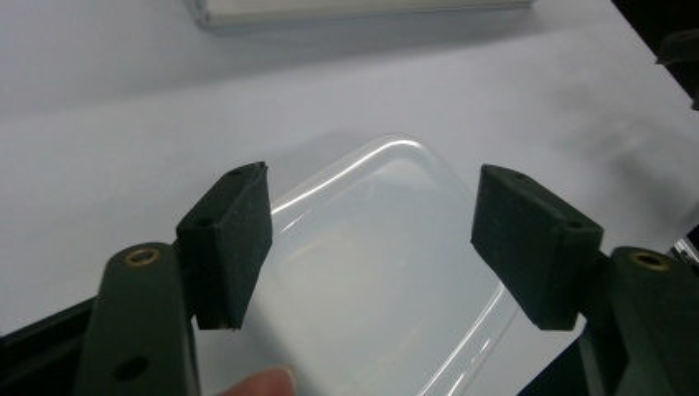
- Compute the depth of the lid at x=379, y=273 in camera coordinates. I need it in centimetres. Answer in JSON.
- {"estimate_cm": 15.6}
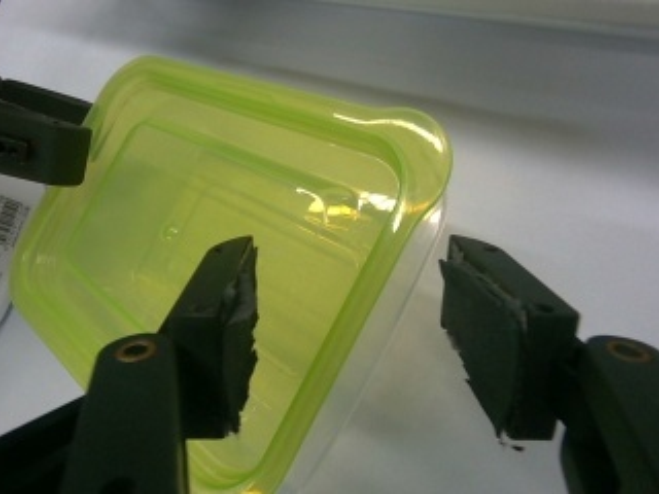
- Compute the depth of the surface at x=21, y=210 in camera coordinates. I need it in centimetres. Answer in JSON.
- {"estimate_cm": 24.4}
